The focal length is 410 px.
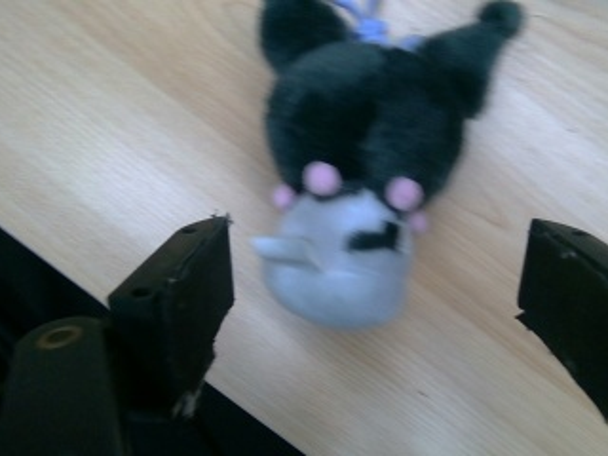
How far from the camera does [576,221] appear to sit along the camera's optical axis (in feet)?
0.54

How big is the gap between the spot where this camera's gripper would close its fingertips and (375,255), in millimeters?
22

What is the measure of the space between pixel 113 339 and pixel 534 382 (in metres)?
0.17

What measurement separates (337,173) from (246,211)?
61 millimetres

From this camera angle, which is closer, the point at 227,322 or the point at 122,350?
the point at 122,350

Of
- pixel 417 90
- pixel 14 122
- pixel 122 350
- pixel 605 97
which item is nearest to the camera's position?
pixel 122 350

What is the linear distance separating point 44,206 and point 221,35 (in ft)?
0.36

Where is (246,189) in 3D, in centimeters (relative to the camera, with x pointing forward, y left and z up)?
(18.2, 2.5, 1.7)

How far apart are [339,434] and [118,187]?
147 mm

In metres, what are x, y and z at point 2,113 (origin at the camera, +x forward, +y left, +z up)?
(0.194, 0.133, 0.051)

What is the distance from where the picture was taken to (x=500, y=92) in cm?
16.7

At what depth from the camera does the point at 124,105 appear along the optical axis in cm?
18.7

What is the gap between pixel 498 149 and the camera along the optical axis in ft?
0.55

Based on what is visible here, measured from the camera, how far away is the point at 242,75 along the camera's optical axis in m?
0.18

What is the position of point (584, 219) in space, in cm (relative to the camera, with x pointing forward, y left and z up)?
(16.5, -11.9, 0.4)

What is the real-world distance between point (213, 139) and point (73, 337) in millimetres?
127

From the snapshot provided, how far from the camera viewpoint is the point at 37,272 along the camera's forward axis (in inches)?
7.81

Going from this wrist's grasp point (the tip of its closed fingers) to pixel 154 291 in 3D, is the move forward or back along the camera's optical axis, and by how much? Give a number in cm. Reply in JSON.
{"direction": "back", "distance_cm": 4.1}

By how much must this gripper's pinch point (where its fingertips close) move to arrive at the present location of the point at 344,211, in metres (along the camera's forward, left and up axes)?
(0.022, 0.006, 0.014)

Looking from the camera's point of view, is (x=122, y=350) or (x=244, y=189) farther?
(x=244, y=189)

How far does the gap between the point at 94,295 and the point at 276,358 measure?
0.09 m

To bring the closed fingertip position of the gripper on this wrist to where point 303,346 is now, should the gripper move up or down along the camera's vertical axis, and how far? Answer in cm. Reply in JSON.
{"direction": "down", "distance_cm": 4.4}

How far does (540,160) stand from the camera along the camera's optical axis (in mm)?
166

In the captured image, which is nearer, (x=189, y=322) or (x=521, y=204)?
(x=189, y=322)

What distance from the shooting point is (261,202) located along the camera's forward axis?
0.18 m

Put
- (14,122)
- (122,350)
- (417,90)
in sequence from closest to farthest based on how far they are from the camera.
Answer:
(122,350), (417,90), (14,122)

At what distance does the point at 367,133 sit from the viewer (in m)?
0.13
